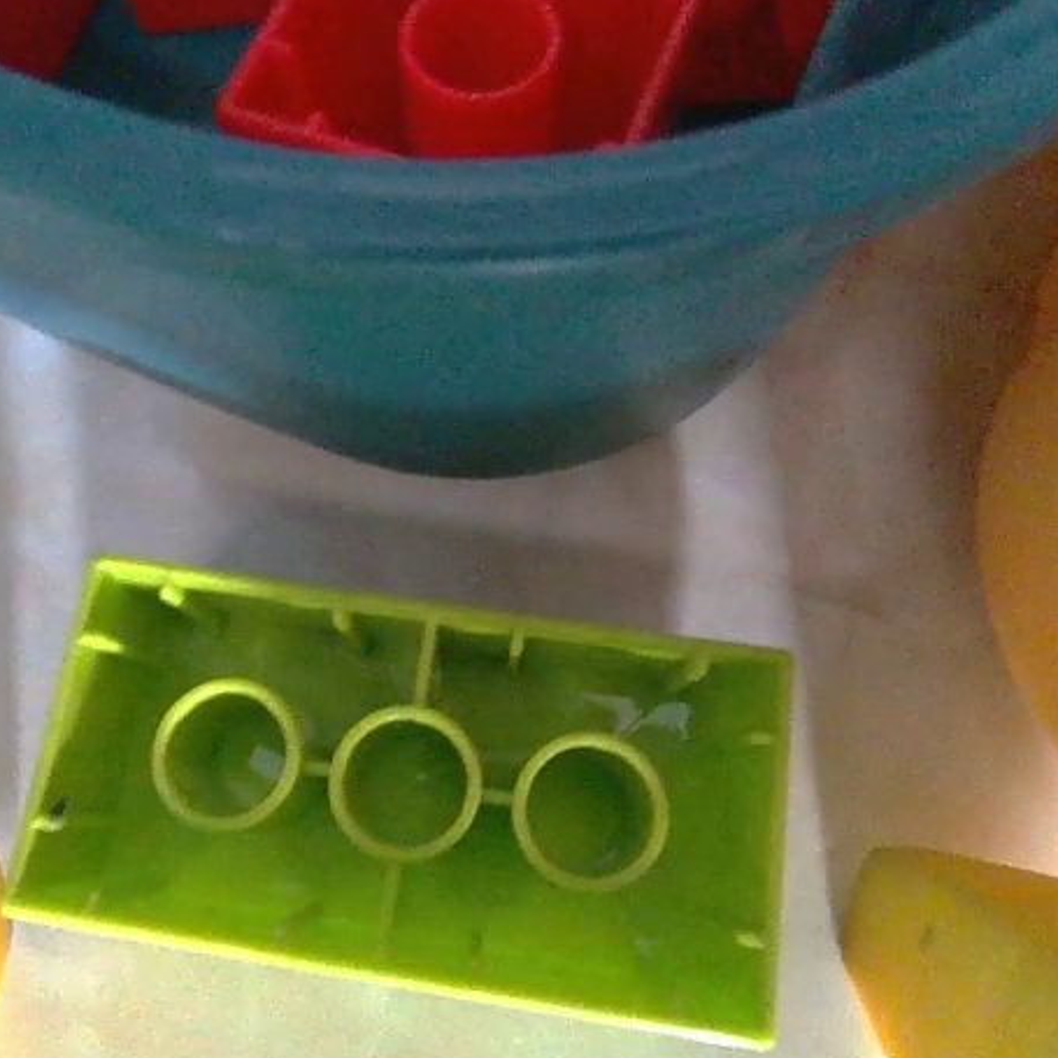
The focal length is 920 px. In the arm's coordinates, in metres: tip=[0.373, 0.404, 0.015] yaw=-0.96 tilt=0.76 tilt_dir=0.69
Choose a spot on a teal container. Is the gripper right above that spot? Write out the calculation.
Teal container: pixel (463, 319)
Where the gripper would land: (441, 890)
Offset right in the picture ≈ 0.005 m
Offset up in the picture ≈ 0.035 m
Picture right, in the arm's axes = (cos(yaw), sin(yaw)) = (cos(-0.96), sin(-0.96)) = (0.574, -0.819)
Picture up, in the arm's axes = (-sin(yaw), cos(yaw)) = (0.819, 0.574)
Move = offset right * picture right + offset up * picture up = 0.005 * (0.574, -0.819) + 0.035 * (0.819, 0.574) = (0.032, 0.016) m
Target = tip + move = (0.373, 0.404) + (0.032, 0.016) = (0.405, 0.420) m
Distance to move = sqrt(0.032^2 + 0.016^2) = 0.036 m
Lined up (within 0.02 m)? 0.036 >= 0.02, so no
